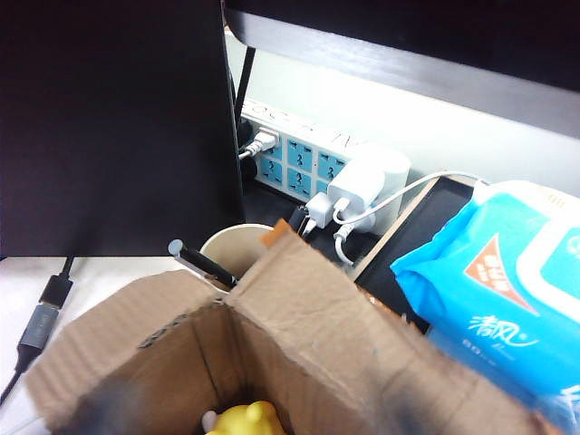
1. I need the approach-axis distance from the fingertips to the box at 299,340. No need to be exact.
about 3 inches
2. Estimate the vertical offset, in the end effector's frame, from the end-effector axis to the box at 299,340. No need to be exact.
3 inches down
